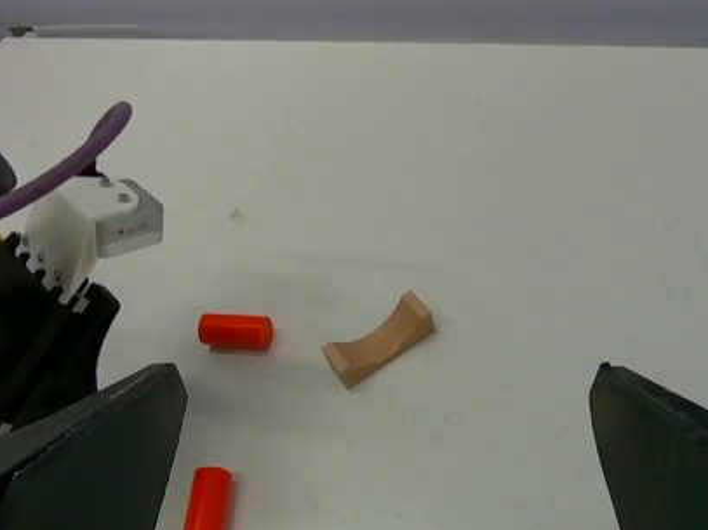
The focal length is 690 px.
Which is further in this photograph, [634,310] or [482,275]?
[482,275]

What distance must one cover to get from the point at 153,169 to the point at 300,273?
0.22 meters

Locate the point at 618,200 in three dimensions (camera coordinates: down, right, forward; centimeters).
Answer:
(-4.9, 20.2, 51.5)

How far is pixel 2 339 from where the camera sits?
35.8 cm

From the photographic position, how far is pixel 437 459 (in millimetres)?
417

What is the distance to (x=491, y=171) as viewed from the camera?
56.5 centimetres

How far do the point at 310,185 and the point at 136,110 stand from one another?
0.844ft

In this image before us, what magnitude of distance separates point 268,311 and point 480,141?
0.23m

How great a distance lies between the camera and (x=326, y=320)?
0.51m

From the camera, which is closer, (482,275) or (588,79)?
(482,275)

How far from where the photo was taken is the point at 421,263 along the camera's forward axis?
1.705 ft

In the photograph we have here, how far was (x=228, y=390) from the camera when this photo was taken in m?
0.49

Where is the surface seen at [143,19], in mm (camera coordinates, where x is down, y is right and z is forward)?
(-311, -266, 886)

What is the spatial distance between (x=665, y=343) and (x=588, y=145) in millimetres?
197

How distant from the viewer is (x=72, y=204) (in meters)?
0.35

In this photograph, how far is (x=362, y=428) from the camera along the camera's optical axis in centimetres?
44.3

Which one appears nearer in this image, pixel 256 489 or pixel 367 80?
pixel 256 489

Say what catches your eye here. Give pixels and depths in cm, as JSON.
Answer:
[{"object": "tan arch", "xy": [381, 339], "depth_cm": 47.4}]
